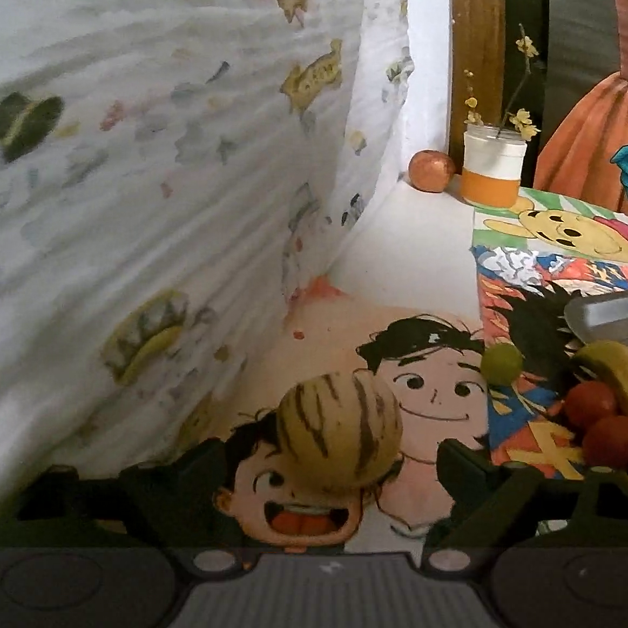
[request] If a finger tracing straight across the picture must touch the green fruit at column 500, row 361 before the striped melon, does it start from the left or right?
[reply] Right
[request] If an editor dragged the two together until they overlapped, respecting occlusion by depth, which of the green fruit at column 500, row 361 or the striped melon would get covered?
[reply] The green fruit
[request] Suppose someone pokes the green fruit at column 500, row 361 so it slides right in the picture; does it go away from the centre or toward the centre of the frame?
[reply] Away from the centre
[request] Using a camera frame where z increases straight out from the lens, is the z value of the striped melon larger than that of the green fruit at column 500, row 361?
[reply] No
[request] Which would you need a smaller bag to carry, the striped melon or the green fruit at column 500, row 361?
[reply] The green fruit
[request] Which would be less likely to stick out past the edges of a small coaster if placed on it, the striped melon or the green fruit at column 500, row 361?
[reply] The green fruit
